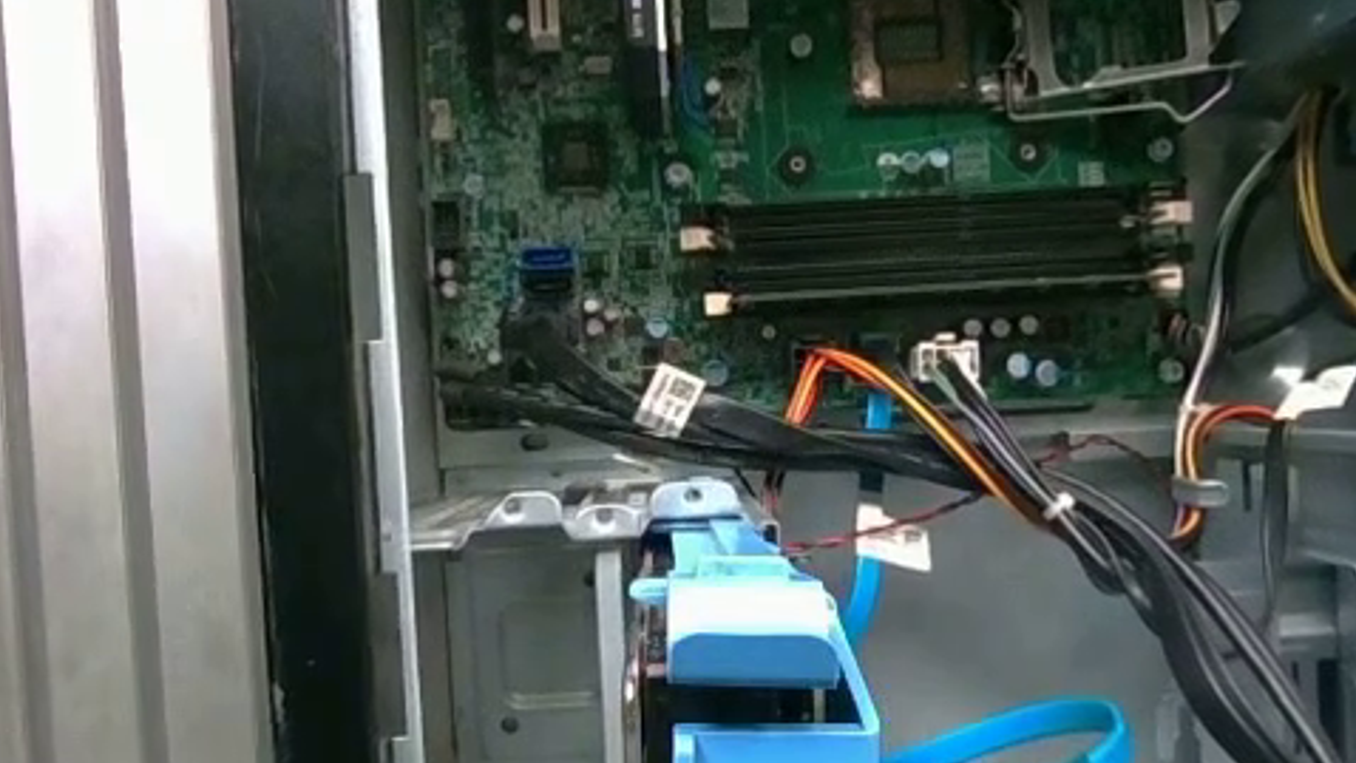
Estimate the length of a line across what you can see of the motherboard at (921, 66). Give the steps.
True size ~ 24.9 cm
Edges: (421, 66), (1226, 66)
Apparent size = 1226 - 421 = 805 px
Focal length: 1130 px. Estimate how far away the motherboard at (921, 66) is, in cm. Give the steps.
Distance = focal length * true size / apparent size = 1130 * 24.9 / 805 = 35.0 cm
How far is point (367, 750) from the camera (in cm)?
21.0
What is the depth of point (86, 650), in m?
0.39
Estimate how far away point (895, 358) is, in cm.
33.9
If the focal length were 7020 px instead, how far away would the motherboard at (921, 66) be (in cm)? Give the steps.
Distance = focal length * true size / apparent size = 7020 * 24.9 / 805 = 217.1 cm
